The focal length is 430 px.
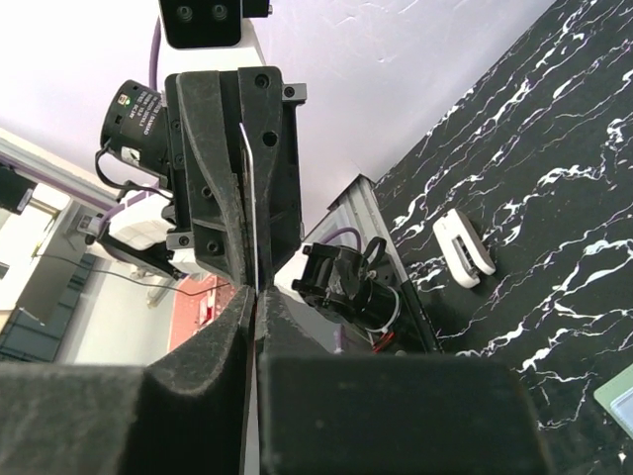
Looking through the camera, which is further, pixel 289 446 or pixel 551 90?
pixel 551 90

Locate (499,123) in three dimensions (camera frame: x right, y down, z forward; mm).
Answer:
(243, -153, 597)

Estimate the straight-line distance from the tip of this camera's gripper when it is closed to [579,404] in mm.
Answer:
347

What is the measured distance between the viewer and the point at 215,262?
213mm

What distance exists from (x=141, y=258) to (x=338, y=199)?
1.374ft

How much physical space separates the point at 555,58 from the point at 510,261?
28.5 centimetres

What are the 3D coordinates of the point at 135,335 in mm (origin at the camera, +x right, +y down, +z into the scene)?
(-1100, 596, 2492)

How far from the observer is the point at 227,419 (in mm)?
57

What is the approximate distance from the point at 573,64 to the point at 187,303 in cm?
93.8

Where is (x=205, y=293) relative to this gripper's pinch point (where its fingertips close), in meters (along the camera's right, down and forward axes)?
(-0.254, 0.119, 0.887)

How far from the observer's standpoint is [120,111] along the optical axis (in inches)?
11.01

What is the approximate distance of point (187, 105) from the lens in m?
0.205

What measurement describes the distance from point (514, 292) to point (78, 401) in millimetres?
491

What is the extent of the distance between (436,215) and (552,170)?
15.4cm

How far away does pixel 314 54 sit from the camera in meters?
0.666

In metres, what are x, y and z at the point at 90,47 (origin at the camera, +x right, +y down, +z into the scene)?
(-0.334, -0.281, 0.604)

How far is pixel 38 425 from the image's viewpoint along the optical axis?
0.092 ft

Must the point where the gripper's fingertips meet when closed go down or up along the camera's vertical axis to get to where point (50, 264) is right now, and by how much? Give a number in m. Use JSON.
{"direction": "down", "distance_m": 0.037}

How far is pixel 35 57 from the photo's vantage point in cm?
60.2

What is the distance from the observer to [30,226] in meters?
2.739

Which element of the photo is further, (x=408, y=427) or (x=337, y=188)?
(x=337, y=188)

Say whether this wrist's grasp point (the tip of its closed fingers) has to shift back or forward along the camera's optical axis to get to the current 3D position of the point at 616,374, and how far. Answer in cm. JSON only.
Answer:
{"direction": "forward", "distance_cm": 21.4}

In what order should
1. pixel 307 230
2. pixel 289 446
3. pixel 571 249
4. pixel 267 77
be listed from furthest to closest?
pixel 307 230, pixel 571 249, pixel 267 77, pixel 289 446

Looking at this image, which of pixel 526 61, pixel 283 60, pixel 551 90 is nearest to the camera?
pixel 551 90

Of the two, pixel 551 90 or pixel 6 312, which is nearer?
pixel 551 90

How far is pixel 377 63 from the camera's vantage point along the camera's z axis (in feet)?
2.257

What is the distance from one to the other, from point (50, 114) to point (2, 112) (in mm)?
76
